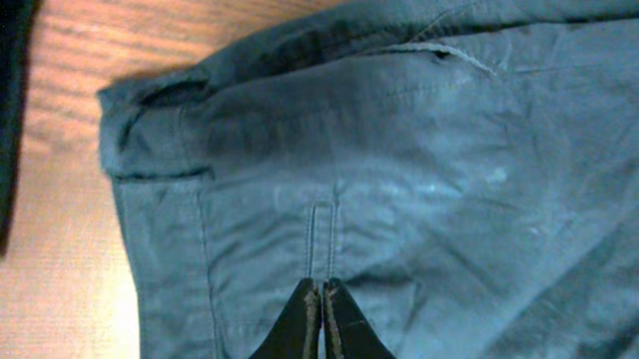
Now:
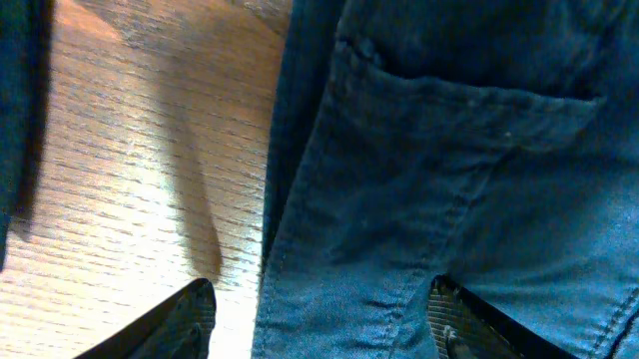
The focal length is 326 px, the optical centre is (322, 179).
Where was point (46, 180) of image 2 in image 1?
[15, 223]
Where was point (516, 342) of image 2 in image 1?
on the gripper
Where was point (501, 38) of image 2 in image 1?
[219, 116]
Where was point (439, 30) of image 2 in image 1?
[190, 118]
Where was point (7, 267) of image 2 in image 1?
out of view
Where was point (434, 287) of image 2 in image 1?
on the gripper
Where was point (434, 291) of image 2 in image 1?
on the gripper
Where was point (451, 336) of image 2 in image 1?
on the gripper
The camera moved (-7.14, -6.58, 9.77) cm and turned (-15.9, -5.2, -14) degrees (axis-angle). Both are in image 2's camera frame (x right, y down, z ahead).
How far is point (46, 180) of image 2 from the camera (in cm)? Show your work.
Match in image 1: (15, 223)
Lens distortion: small
Without the rotation = (15, 223) rotated by (15.9, 5.2, 14) degrees = (67, 64)
Disparity in y = 64 - 180 = -116 px
Pixels from centre = 64 - 179 = -115 px
Depth = (focal length · move down - pixels from centre · move ahead) / disparity = (326 · (-6.58) - (-115) · 9.77) / (-116) = (-2145.08 - (-1123.55)) / (-116) = -1021.53 / (-116) = 8.8 cm
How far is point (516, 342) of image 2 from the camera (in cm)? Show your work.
Match in image 1: it moves with the camera, so can't triangulate
Depth by eye ≈ 6.1 cm
